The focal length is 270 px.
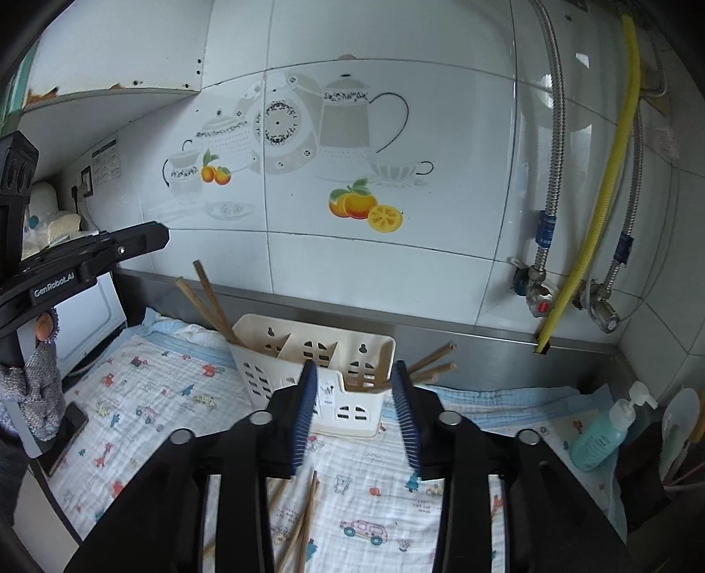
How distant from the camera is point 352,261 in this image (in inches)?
15.09

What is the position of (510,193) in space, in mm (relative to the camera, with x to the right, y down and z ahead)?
(199, -135, 280)

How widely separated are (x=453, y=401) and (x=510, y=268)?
226 mm

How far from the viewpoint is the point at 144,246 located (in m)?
0.140

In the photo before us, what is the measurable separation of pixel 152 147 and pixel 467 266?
588mm

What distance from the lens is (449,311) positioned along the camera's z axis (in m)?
0.385

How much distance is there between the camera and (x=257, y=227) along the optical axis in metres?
0.390

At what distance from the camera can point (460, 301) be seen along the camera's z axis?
0.372 metres

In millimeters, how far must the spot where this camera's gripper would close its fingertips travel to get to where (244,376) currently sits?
250

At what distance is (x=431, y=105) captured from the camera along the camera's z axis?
0.826 feet

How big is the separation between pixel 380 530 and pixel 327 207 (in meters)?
0.412

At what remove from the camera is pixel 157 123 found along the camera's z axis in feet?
1.054

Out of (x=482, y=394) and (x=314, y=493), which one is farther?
(x=482, y=394)

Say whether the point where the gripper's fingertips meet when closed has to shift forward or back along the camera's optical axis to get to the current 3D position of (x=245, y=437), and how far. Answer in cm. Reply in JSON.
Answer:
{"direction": "back", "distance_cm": 5.8}

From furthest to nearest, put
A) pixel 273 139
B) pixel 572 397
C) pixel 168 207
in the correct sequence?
pixel 168 207
pixel 572 397
pixel 273 139

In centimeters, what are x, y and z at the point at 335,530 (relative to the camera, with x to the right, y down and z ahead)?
(-1.9, 26.1, 22.5)

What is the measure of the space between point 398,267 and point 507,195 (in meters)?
0.180

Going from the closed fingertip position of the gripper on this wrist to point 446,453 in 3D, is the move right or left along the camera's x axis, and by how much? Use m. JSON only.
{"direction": "right", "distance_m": 0.028}

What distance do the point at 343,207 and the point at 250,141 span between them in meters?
0.172

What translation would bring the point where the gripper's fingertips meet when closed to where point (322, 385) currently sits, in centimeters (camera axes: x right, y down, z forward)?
(-3.2, 5.6, 15.4)

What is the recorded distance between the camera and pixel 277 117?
11.72 inches

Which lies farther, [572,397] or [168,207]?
[168,207]

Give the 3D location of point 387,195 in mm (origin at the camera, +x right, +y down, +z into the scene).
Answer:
(46, -133, 324)

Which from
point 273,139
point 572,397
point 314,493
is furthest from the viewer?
point 572,397

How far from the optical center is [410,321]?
1.291ft

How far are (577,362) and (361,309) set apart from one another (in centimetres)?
39.6

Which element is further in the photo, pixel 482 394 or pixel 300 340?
pixel 482 394
